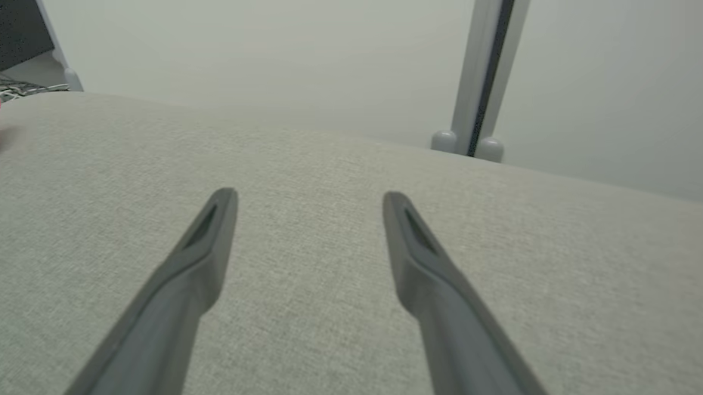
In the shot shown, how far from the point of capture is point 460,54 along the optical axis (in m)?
0.541

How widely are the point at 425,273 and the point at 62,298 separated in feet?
0.704

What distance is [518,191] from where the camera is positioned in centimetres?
29.8

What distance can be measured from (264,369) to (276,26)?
0.587 metres

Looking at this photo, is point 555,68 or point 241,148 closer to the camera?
point 241,148

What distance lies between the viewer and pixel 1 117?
0.399 metres

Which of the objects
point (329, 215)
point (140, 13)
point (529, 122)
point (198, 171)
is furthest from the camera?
point (140, 13)

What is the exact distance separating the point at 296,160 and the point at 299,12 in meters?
0.379

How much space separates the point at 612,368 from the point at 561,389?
0.030 meters

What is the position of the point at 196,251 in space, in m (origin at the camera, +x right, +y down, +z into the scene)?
(-0.034, 0.012, 0.079)

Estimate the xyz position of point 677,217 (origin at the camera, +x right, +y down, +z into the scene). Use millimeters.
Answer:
(234, 14, 283)

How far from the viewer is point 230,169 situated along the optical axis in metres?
0.300

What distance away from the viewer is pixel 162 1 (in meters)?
0.664

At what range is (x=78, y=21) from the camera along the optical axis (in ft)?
2.553

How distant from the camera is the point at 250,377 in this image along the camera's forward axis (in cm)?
16.6

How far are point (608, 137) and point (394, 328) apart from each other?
0.505 metres

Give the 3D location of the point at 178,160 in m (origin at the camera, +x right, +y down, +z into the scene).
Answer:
(-0.154, -0.033, 0.312)

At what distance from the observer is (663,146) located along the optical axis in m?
0.517

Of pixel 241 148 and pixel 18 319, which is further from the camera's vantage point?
pixel 241 148

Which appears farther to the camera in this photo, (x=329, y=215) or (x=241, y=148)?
(x=241, y=148)

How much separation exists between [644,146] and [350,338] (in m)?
0.541

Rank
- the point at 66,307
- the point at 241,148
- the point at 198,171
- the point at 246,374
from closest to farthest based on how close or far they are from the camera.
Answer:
the point at 246,374, the point at 66,307, the point at 198,171, the point at 241,148

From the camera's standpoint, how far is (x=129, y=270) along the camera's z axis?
0.209 m
